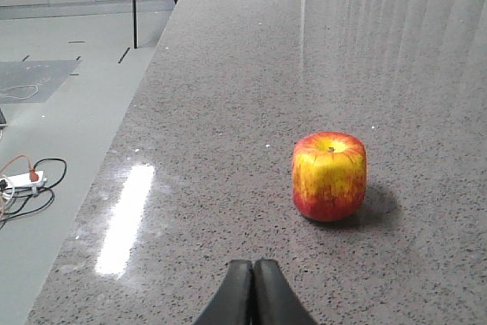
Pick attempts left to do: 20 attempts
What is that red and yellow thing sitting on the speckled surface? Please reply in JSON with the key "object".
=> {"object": "apple"}
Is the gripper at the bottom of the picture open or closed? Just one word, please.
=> Closed
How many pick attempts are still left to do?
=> There are 20 attempts left to do.
Please work out how wide the apple at (x=329, y=176) is. (in cm)
=> about 6.0 centimetres
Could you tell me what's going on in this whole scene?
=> A red and yellow apple sits on a shiny, speckled grey surface, with the dark tips of a gripper poking in at the bottom. To the left is a pale floor with some cables and a white power strip lying on it.
How far off is the apple at (x=329, y=176) from whoever took this picture? (in cm)
=> about 34.0 centimetres
